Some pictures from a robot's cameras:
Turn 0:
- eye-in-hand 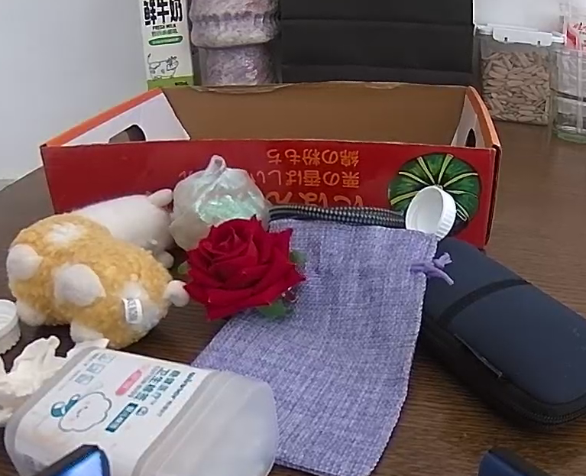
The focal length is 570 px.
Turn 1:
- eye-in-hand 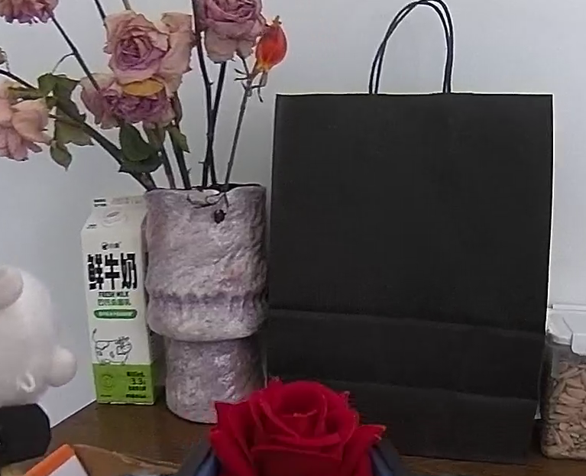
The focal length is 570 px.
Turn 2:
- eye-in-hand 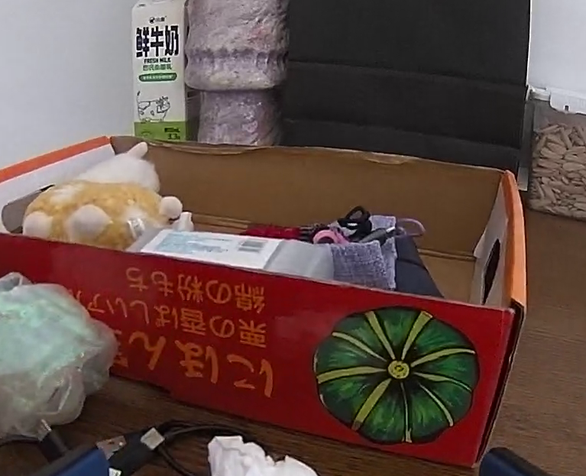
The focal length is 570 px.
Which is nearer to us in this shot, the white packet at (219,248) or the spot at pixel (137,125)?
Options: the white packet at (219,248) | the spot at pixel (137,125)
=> the white packet at (219,248)
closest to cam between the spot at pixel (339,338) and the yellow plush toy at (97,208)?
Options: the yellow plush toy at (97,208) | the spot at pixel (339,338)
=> the spot at pixel (339,338)
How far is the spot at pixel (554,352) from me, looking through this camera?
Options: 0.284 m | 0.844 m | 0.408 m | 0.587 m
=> 0.284 m
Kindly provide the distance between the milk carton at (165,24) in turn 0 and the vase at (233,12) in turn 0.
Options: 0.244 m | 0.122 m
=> 0.122 m
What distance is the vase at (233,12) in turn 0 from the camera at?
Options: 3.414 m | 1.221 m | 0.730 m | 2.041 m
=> 0.730 m
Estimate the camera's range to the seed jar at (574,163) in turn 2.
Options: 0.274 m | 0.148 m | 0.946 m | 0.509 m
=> 0.509 m
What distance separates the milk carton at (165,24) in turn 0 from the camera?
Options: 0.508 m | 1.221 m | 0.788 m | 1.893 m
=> 0.788 m
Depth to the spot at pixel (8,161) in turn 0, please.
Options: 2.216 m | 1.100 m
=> 1.100 m
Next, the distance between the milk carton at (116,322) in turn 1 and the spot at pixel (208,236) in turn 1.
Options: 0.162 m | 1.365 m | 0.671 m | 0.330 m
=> 0.162 m
